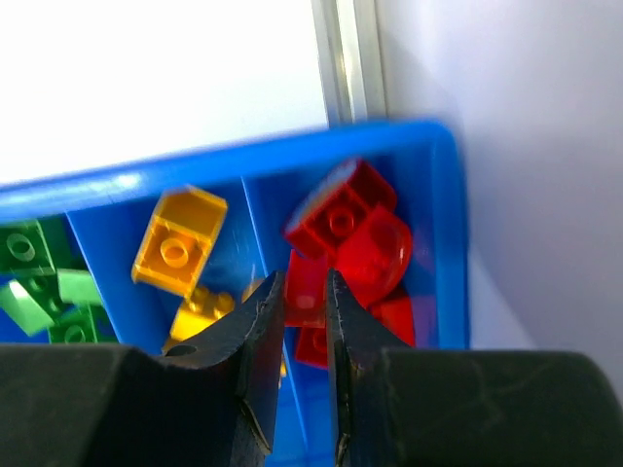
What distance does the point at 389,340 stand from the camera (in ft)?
0.27

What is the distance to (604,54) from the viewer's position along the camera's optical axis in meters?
0.08

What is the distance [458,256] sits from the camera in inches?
6.94

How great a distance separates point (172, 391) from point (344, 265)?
154mm

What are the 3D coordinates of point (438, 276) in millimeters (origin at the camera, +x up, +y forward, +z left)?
(-21, 180, -56)

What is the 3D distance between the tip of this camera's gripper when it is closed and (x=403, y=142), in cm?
6.8

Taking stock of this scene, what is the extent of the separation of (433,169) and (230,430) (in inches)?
5.13

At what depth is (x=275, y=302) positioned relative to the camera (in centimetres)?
11.6

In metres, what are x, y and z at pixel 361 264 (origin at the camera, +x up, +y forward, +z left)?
(-0.017, 0.195, -0.022)

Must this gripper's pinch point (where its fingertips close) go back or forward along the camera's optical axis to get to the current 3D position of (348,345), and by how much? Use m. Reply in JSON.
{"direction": "back", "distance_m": 0.073}

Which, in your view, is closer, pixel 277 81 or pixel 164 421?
pixel 164 421

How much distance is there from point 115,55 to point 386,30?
5.97 inches

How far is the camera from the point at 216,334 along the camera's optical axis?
0.09 m

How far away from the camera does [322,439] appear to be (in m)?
0.24

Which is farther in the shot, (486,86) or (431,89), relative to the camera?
(431,89)

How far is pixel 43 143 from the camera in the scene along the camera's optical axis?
0.22 metres

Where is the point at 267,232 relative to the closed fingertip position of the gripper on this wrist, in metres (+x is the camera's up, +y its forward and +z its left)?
(0.018, 0.052, 0.022)

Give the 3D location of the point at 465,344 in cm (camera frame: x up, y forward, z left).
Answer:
(-5.8, 19.4, -7.5)

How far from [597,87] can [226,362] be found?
99 mm

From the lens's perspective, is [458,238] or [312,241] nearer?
[458,238]

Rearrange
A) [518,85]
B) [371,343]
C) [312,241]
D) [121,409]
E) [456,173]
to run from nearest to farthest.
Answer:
[121,409], [371,343], [518,85], [456,173], [312,241]

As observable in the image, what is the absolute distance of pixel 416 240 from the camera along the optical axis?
201 mm

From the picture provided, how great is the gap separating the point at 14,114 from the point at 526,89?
0.26m

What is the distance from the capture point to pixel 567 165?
102mm

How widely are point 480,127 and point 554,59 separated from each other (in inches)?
1.78

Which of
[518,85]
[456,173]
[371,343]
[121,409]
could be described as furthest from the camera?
[456,173]

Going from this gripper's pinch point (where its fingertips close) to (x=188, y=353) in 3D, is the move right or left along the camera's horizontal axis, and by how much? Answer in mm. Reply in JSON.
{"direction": "left", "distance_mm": 19}
